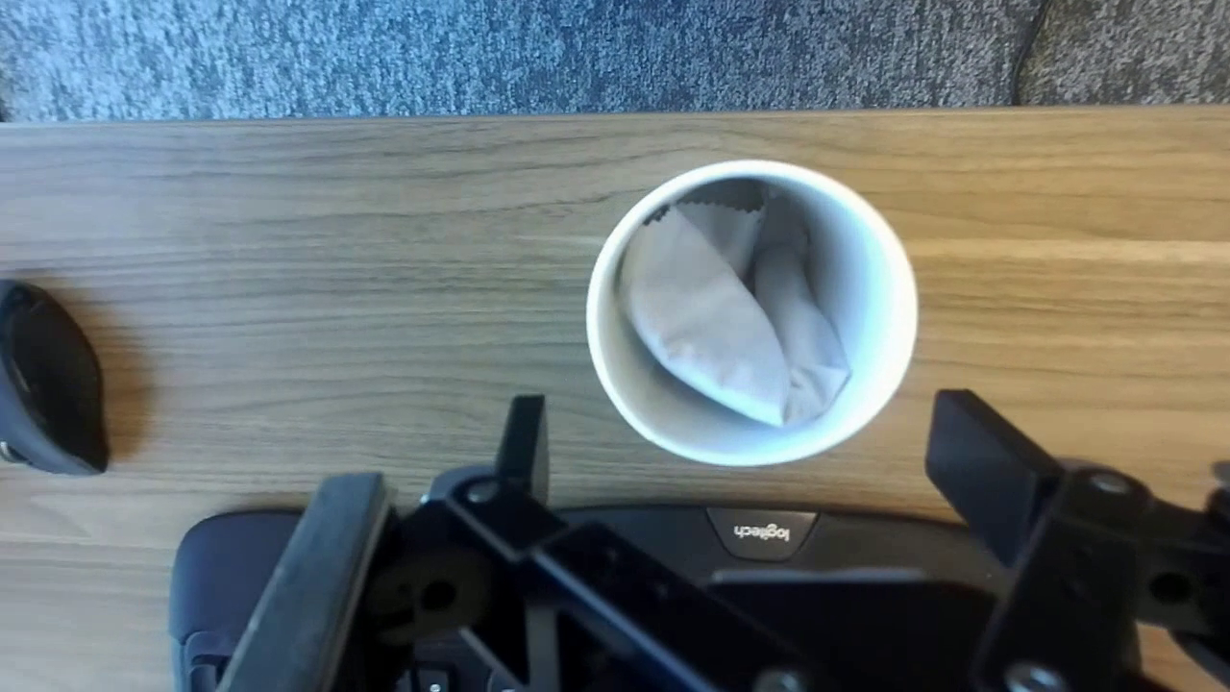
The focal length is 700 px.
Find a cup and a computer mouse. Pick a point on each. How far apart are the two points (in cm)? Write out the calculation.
Cup: pixel (741, 435), depth ~ 20.7 cm
Computer mouse: pixel (53, 435), depth ~ 34.2 cm
Gap across the image ~ 31.0 cm
Depth gap = 34.2 - 20.7 = 13.5 cm
Straight-line distance = sqrt(gap across the image**2 + depth gap**2) = sqrt(31.0**2 + 13.5**2) = 33.8 cm
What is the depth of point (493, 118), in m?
0.294
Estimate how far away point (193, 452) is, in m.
0.370
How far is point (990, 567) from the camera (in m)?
0.307
